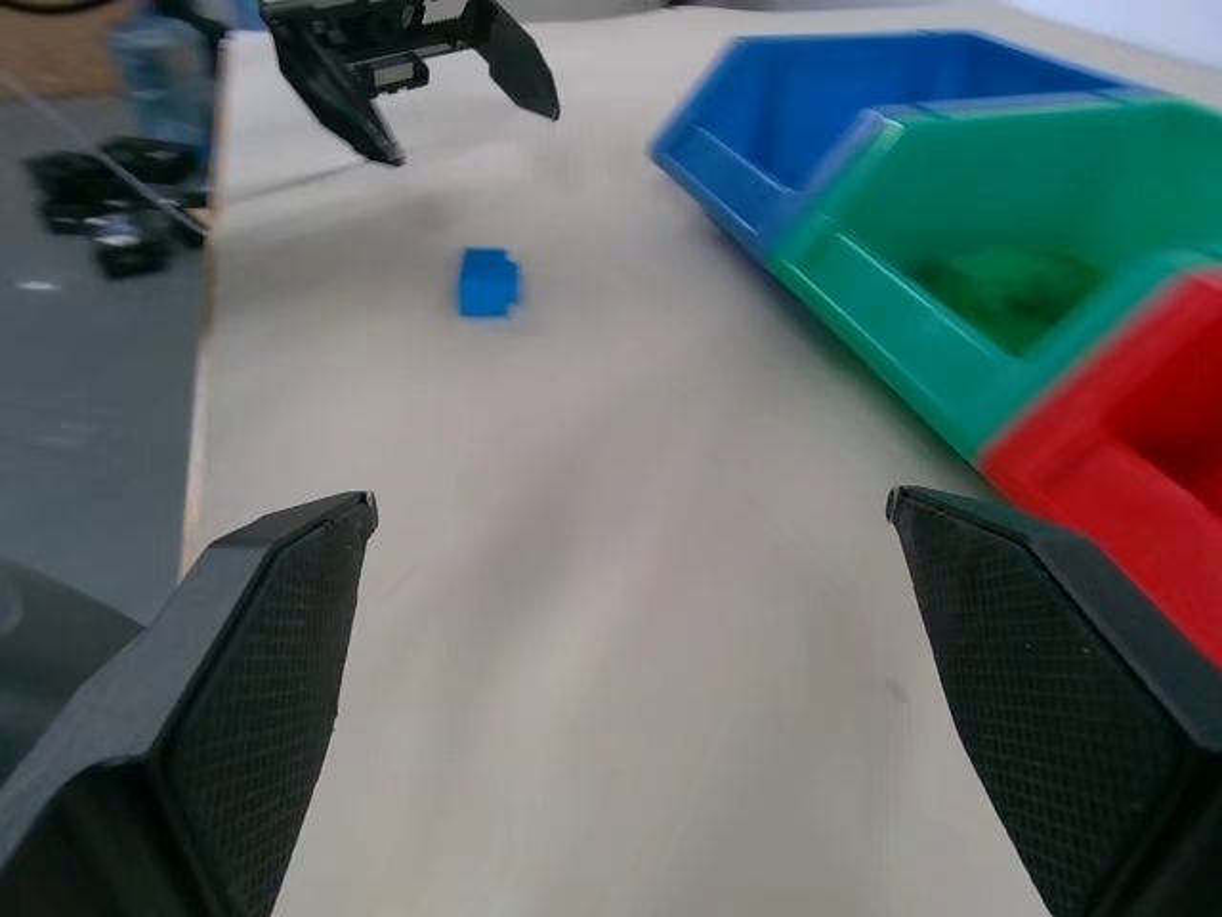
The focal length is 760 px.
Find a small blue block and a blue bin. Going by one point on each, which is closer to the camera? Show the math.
Small blue block: at (489, 277), depth ≈ 29.4 cm
Blue bin: at (783, 113), depth ≈ 36.7 cm
Compare the depths: 29.4 < 36.7
Answer: small blue block
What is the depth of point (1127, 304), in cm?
19.0
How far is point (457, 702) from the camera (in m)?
0.174
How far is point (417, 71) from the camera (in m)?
0.359
